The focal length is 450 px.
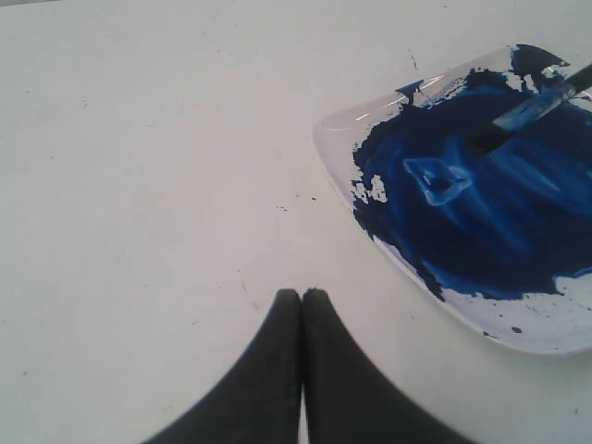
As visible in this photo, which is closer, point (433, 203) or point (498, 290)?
point (498, 290)

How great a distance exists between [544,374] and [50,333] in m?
0.273

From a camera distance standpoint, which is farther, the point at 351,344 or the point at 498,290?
the point at 498,290

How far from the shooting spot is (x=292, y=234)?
307mm

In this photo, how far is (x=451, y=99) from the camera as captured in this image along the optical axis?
0.390 m

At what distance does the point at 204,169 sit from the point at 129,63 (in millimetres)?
215

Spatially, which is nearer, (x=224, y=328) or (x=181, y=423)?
(x=181, y=423)

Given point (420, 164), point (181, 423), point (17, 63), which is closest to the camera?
point (181, 423)

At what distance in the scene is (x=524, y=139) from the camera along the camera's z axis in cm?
34.9

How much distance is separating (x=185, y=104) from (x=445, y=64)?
25.5cm

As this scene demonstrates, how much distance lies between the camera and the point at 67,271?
30.3cm

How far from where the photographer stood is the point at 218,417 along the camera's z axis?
0.065 metres

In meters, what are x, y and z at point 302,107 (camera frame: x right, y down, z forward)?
(0.006, -0.086, 0.415)

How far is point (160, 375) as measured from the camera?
248 mm

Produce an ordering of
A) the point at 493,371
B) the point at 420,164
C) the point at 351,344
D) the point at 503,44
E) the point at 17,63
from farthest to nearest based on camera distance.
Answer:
1. the point at 17,63
2. the point at 503,44
3. the point at 420,164
4. the point at 493,371
5. the point at 351,344

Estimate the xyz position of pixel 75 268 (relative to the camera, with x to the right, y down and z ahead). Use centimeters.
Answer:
(-14.5, 4.4, 30.4)

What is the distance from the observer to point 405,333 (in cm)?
25.2

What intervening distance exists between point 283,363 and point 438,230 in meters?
0.234

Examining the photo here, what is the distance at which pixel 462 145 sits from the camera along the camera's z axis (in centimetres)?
35.1

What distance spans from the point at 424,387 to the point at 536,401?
53 mm

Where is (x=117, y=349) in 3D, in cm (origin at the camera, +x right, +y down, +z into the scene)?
(-10.1, 8.4, 26.0)

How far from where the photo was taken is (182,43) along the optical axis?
20.62 inches

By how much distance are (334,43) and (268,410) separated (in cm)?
47.5
